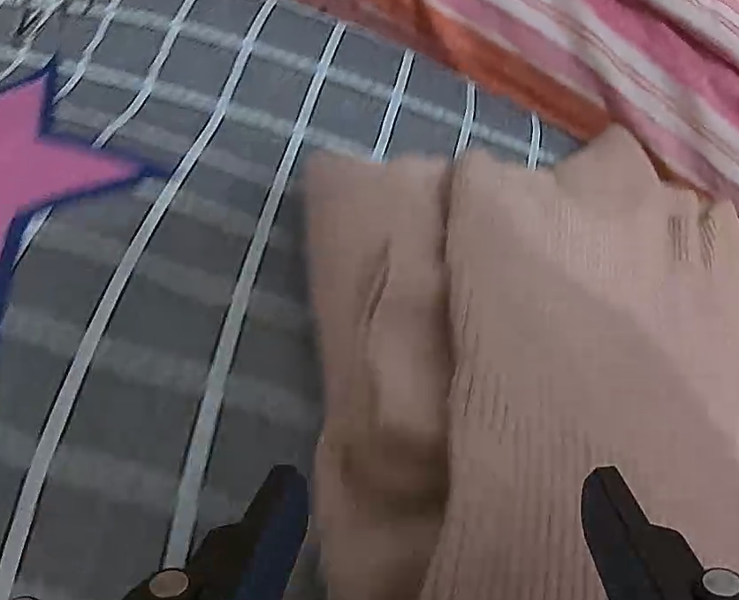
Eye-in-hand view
What is the direct line distance between pixel (659, 116) and the grey checked bedsheet near (57, 360)? Measure in m.

0.351 meters.

Give me the range from the camera to the grey checked bedsheet near (57, 360). Measure in m.

0.144 meters.

I need to know which is nearer the camera, pixel (52, 278) or pixel (408, 14).

Pixel (52, 278).

Which is nearest the camera out of pixel (659, 116) and pixel (115, 578)?

Pixel (115, 578).

